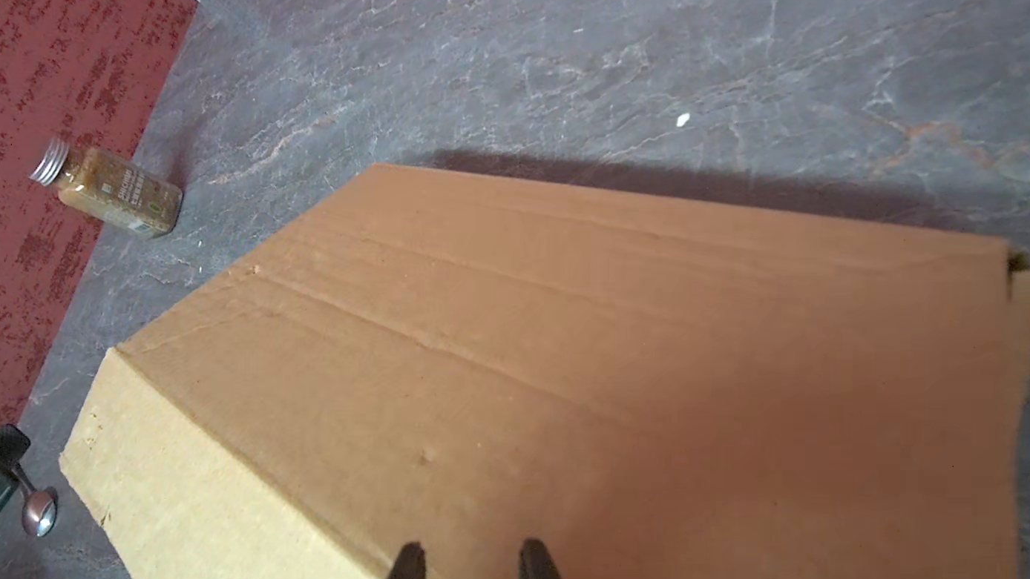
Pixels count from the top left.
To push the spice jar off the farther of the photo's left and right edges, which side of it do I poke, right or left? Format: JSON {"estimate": "left"}
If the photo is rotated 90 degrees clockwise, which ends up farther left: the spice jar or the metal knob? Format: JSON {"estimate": "the metal knob"}
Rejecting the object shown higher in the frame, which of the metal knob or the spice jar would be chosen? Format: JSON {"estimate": "the metal knob"}
